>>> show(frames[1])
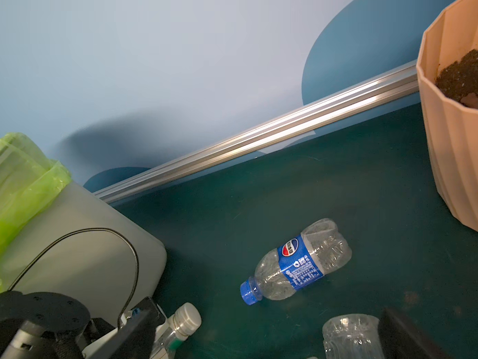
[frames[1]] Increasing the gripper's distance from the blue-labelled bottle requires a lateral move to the left.
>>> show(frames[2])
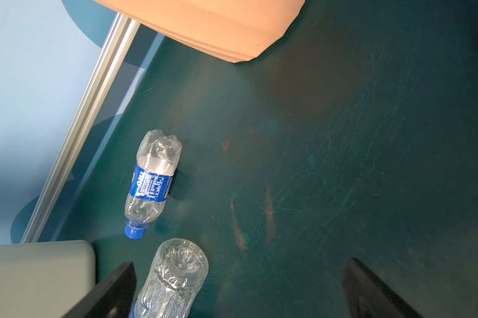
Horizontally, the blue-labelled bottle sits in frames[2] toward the left.
